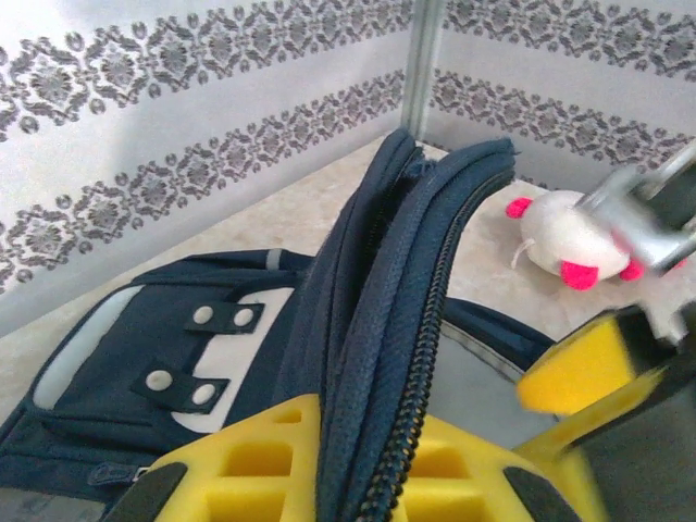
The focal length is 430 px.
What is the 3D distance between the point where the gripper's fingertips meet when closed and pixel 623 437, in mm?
86

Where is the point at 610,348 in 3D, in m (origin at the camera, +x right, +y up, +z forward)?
(0.136, -0.042, 0.214)

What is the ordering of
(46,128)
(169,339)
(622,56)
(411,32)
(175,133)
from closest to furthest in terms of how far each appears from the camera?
(169,339) < (46,128) < (175,133) < (622,56) < (411,32)

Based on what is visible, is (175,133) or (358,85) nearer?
(175,133)

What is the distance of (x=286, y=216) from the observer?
0.577 m

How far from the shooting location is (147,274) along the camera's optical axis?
0.344 meters

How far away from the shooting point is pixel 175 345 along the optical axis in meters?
0.293

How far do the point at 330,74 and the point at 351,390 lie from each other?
24.78 inches

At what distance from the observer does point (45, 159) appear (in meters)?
0.383

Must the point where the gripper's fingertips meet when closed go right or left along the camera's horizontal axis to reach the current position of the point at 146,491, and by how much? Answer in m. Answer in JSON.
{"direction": "left", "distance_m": 0.027}

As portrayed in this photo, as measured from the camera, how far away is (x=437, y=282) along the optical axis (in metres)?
0.077

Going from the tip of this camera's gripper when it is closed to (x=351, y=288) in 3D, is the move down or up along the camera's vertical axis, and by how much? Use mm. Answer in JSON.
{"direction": "up", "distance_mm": 29}

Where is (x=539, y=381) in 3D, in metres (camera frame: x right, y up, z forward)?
(0.107, -0.062, 0.228)

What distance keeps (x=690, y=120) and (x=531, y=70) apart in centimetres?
22.2

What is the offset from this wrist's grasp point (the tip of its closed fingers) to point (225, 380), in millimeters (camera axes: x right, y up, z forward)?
(-74, -39, 178)

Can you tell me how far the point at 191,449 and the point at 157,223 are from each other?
1.586 ft

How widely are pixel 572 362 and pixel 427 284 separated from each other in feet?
0.607

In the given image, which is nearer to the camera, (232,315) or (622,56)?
(232,315)

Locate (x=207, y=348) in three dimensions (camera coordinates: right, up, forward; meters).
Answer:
(-0.092, -0.058, 0.294)

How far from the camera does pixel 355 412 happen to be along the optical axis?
63mm

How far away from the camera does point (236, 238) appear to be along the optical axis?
1.763 ft

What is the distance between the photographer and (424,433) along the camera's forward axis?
73 millimetres

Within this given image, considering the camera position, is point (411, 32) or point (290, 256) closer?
point (290, 256)

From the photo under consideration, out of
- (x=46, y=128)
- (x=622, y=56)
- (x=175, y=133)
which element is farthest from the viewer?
(x=622, y=56)

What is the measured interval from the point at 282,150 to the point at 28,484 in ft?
1.584

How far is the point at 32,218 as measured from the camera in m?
0.396

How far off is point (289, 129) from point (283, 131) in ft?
0.041
